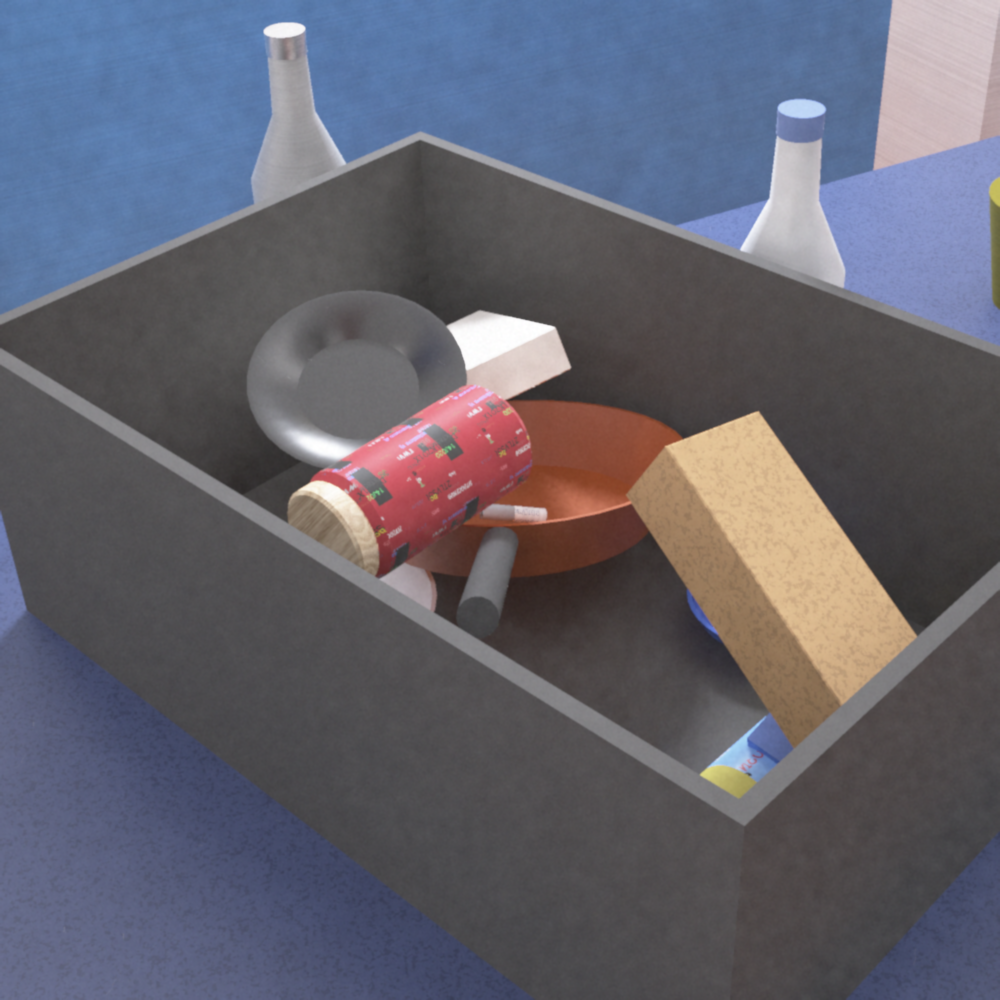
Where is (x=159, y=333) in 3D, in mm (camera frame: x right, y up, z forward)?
(-232, 113, 1099)

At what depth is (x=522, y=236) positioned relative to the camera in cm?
117.9

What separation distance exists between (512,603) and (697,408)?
0.189m

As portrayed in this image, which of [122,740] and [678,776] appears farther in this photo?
[122,740]

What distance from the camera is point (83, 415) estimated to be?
91.5cm

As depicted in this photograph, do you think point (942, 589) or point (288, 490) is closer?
point (942, 589)

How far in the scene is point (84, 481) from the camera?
3.133 ft

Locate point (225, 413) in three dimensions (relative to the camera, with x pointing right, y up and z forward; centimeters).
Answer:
(-19.9, 6.3, 117.4)

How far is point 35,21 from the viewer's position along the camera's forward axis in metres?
1.383

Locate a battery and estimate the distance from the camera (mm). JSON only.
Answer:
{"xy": [514, 514], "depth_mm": 1067}

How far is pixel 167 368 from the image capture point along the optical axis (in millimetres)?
1117

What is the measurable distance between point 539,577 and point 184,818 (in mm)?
305

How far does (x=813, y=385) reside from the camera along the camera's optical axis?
1.046 meters

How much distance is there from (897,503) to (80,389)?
0.540 metres

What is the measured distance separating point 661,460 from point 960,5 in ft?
6.255

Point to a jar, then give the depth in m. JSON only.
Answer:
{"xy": [416, 481], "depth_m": 0.916}

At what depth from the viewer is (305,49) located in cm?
118.2

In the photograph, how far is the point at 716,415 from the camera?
3.680 ft

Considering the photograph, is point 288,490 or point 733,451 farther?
point 288,490
